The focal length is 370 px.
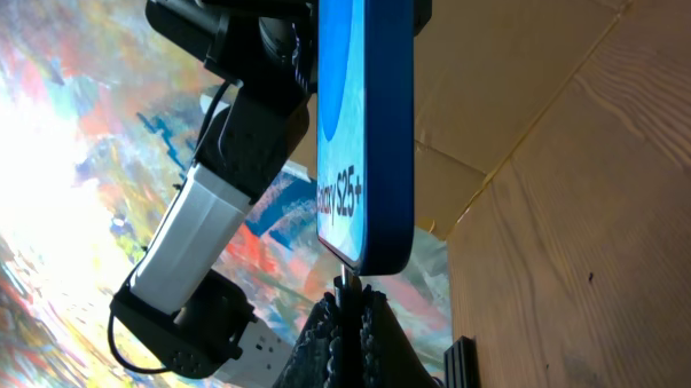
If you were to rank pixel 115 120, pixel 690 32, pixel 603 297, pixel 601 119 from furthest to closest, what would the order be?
pixel 115 120
pixel 601 119
pixel 690 32
pixel 603 297

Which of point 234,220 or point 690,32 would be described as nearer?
point 234,220

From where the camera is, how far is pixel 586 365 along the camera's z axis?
40.3cm

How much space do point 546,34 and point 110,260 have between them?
4.895 feet

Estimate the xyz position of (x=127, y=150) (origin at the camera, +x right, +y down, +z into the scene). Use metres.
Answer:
(-0.647, -0.129, 1.091)

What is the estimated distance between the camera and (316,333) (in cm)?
7.7

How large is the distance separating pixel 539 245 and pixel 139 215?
45.67 inches

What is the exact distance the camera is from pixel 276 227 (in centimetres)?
108.9

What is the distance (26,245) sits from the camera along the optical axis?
140.2 cm

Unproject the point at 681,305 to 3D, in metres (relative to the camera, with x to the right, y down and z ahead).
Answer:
(0.304, 0.101, 0.338)

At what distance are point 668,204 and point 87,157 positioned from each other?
1.363 m

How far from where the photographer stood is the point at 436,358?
1.196 meters

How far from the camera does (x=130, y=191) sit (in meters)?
1.165

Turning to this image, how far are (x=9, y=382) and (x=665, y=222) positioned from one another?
9.380 feet

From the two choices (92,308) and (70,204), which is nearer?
(70,204)

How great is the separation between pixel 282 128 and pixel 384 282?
3.038ft

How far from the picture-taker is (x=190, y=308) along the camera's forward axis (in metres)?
0.373

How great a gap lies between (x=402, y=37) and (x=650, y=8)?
0.753 m

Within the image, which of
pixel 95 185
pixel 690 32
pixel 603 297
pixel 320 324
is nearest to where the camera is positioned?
pixel 320 324

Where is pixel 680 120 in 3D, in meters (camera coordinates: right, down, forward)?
(0.387, -0.085, 0.429)

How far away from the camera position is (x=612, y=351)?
0.381 metres

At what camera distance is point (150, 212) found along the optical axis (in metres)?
1.188

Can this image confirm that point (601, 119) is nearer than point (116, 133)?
Yes
